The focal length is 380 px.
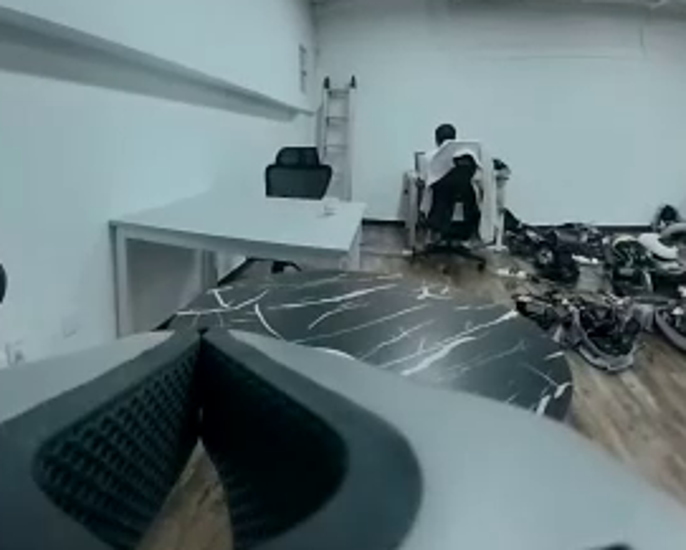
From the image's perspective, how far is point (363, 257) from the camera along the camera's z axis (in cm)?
379.5

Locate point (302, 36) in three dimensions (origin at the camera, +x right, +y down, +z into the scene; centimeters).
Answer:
(-32.1, -264.8, 379.6)

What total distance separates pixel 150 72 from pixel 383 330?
1.550m

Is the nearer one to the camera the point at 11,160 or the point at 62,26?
the point at 62,26

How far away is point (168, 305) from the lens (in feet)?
6.736

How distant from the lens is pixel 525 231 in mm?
4294

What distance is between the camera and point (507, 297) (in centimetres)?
297.6

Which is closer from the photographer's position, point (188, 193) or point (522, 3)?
point (188, 193)

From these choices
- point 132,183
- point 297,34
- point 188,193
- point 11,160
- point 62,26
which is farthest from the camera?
point 297,34

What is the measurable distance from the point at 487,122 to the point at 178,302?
411.9cm

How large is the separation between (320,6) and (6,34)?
15.141 ft

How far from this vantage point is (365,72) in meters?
4.493

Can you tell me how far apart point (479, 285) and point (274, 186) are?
178.5 cm

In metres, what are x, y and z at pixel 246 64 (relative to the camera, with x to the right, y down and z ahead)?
(-0.609, -1.436, 2.321)

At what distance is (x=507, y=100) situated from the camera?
14.559ft

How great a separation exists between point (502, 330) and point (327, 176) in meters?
2.080

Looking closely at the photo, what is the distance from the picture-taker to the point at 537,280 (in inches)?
131.78

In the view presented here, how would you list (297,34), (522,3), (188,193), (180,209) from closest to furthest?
(180,209), (188,193), (297,34), (522,3)

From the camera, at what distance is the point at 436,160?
10.276 ft

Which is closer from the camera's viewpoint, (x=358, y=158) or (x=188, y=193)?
(x=188, y=193)

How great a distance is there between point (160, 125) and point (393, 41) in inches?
149.95

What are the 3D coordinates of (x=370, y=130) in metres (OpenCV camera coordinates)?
(0.415, -1.760, 4.711)

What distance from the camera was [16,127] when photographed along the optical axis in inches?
32.96
